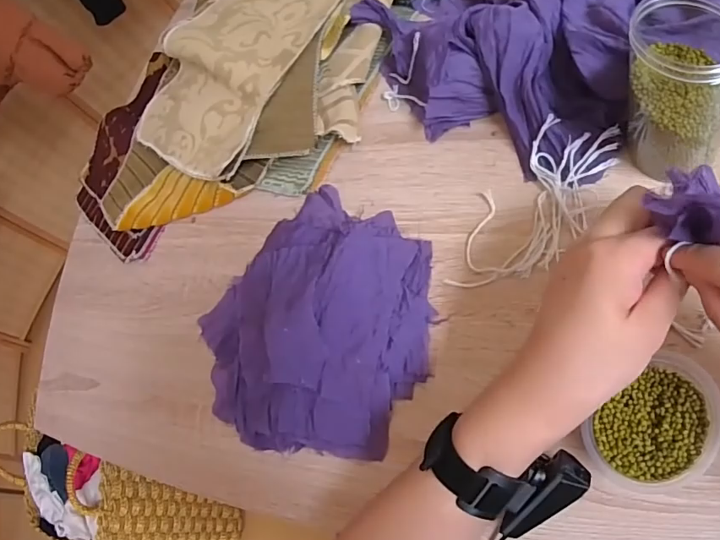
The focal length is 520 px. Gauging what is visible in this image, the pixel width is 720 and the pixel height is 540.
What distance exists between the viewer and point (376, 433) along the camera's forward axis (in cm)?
40.1

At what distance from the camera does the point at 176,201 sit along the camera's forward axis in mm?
575

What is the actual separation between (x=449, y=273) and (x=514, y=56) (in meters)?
0.19

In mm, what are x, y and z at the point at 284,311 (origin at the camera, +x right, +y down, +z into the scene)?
(-64, 33, 428)

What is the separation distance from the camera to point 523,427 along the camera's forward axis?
0.869 ft

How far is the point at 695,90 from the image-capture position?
1.007ft

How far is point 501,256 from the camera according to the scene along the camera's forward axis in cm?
41.1

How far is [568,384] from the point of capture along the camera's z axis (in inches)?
10.00

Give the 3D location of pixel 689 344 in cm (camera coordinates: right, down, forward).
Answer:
(23.8, 5.3, 32.2)

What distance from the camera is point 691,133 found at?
309 millimetres

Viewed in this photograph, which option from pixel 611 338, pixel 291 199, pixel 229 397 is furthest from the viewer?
pixel 291 199

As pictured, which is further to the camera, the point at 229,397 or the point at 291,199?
the point at 291,199

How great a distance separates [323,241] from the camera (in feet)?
1.56

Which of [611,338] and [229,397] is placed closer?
[611,338]

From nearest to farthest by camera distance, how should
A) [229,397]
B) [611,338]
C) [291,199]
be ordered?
1. [611,338]
2. [229,397]
3. [291,199]

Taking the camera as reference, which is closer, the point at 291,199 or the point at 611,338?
the point at 611,338

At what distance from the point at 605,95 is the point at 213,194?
1.327 feet

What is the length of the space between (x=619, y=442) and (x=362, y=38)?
0.47 m

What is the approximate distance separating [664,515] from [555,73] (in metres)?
0.39

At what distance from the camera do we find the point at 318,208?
503mm

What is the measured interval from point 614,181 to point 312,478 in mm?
358

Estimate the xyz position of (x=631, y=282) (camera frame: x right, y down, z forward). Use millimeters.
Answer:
(141, 5, 247)

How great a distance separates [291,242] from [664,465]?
0.37 meters
